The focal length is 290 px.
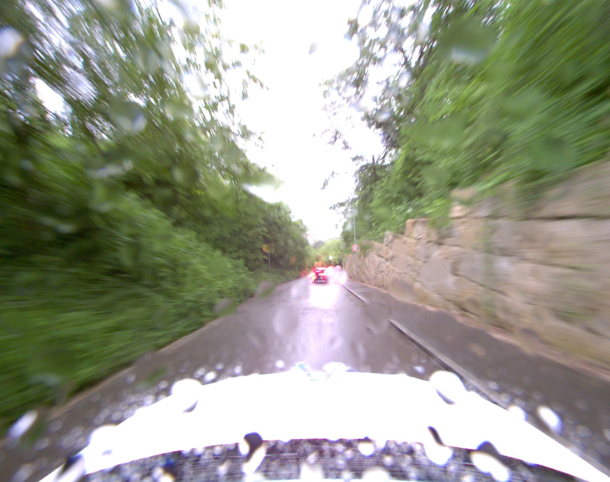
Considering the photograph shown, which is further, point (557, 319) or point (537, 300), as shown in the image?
point (537, 300)

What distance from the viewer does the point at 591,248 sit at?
369 centimetres

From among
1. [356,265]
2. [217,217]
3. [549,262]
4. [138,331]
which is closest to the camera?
[549,262]

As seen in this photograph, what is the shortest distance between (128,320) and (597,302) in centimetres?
711

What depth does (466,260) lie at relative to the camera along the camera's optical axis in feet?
22.3

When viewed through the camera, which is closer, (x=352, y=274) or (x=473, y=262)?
(x=473, y=262)

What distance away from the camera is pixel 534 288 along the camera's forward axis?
4.63 metres

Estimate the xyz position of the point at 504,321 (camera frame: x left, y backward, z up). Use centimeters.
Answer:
(-378, -524, -151)

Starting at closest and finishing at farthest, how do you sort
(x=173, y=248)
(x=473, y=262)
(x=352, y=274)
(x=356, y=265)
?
1. (x=473, y=262)
2. (x=173, y=248)
3. (x=356, y=265)
4. (x=352, y=274)

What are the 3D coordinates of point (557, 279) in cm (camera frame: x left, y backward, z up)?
(-374, -413, -56)

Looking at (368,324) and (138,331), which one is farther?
(368,324)

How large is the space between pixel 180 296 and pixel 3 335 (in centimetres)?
426

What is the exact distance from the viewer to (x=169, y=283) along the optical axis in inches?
305

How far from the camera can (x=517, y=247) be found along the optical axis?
4998 mm

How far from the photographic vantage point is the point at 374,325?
7.09 metres

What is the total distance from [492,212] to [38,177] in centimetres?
879

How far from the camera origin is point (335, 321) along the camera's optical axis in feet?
24.6

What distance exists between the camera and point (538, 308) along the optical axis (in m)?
4.50

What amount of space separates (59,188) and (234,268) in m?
7.10

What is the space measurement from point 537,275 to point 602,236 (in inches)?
48.9

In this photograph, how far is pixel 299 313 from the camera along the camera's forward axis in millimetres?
8881

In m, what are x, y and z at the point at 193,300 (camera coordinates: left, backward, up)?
(3.22, -8.42, -1.74)

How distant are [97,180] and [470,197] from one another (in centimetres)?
792
